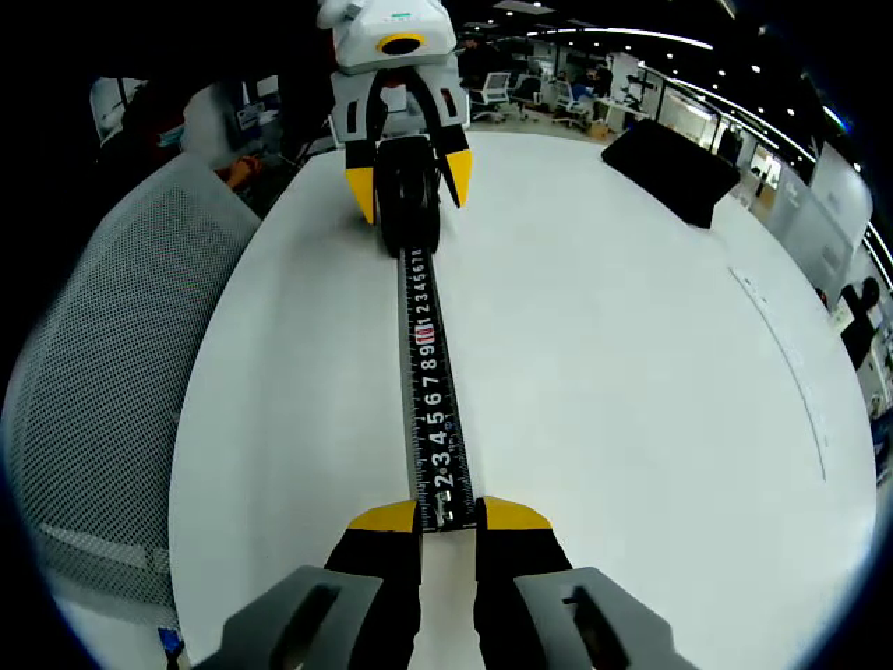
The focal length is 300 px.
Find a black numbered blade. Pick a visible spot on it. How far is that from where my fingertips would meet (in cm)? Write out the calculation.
Where the fingertips would meet: at (457, 488), depth ≈ 12.5 cm
Black numbered blade: at (444, 499), depth ≈ 11.3 cm
Forward = object depth − fingertip depth = 11.3 − 12.5 = -1.2 cm
Right of the fingertips ≈ -0.6 cm
Down from the fingertips ≈ -0.1 cm
Distance = √(forward² + right² + down²) = √((-1.2)² + (-0.6)² + (-0.1)²) = 1.3 cm
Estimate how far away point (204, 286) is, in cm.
23.1
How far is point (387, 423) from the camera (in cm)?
14.6
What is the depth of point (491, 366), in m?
0.16
